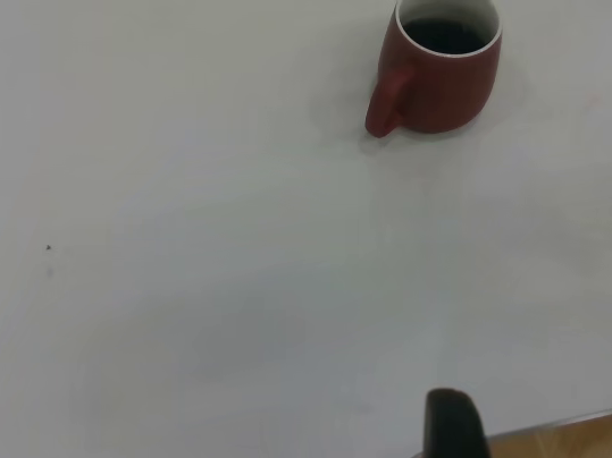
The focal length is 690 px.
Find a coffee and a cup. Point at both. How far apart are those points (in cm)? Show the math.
Coffee: at (447, 36), depth ~ 56.3 cm
Cup: at (433, 90), depth ~ 51.9 cm
Offset in the image plane ~ 5.7 cm
Depth offset = 56.3 - 51.9 = 4.4 cm
Distance = sqrt(offset in the image plane**2 + depth offset**2) = sqrt(5.7**2 + 4.4**2) = 7.2 cm
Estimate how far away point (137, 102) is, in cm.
58.8
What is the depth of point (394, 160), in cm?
56.6
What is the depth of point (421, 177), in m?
0.559
